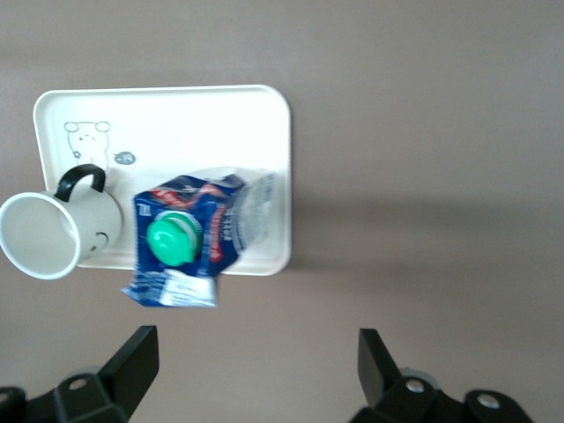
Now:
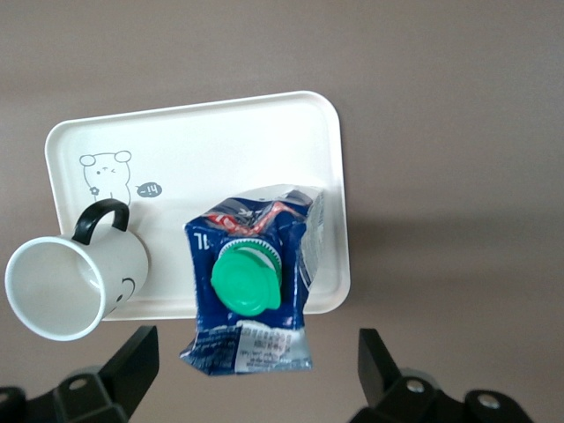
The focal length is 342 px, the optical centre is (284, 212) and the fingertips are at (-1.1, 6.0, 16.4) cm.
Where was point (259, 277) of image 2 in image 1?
[178, 239]
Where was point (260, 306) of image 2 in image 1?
[179, 260]
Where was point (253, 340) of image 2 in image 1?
[175, 284]
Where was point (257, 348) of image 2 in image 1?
[178, 289]
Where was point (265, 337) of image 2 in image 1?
[184, 283]
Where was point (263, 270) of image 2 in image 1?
[181, 234]
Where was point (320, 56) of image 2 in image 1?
[278, 55]
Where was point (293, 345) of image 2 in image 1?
[203, 290]
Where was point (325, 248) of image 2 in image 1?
[272, 221]
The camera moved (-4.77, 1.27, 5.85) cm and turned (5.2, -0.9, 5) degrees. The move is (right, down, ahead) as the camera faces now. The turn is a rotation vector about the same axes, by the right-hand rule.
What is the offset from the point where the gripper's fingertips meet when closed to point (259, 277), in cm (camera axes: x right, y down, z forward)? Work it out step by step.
Match in image 1: (178, 239)
Lens distortion: small
Corrected for the turn = (178, 239) rotated by (-5.2, 0.9, -5) degrees = (187, 279)
Parallax in x = 187 - 259 = -72 px
Pixels from centre = 187 - 284 = -97 px
Depth = (focal length * move right - pixels from centre * move ahead) / parallax = (342 * (-4.77) - (-97) * 5.85) / (-72) = (-1631.34 - (-567.45)) / (-72) = -1063.89 / (-72) = 14.8 cm
Right of the camera = (x - centre x) * depth / focal length = (259 - 284) * 14.8 / 342 = -1.1 cm
Down from the camera = (y - centre y) * depth / focal length = (277 - 212) * 14.8 / 342 = 2.8 cm
From the fingertips = (right, down, depth) - fingertips = (-1.1, 2.8, 14.8) - (-1.1, 6.0, 16.4) = (0.0, -3.2, -1.6) cm
Would the fingertips close on that exact spot? no
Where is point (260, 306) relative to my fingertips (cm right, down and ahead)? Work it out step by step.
Match in image 1: (179, 260)
Lens distortion: small
Corrected for the turn = (179, 260) rotated by (-5.2, 0.9, -5) degrees = (189, 301)
Parallax in x = 189 - 260 = -71 px
Pixels from centre = 189 - 284 = -95 px
Depth = (focal length * move right - pixels from centre * move ahead) / parallax = (342 * (-4.77) - (-95) * 5.85) / (-71) = (-1631.34 - (-555.75)) / (-71) = -1075.59 / (-71) = 15.1 cm
Right of the camera = (x - centre x) * depth / focal length = (260 - 284) * 15.1 / 342 = -1.1 cm
Down from the camera = (y - centre y) * depth / focal length = (306 - 212) * 15.1 / 342 = 4.2 cm
From the fingertips = (right, down, depth) - fingertips = (-1.1, 4.2, 15.1) - (-1.1, 6.0, 16.4) = (0.0, -1.8, -1.3) cm
Would the fingertips close on that exact spot? no
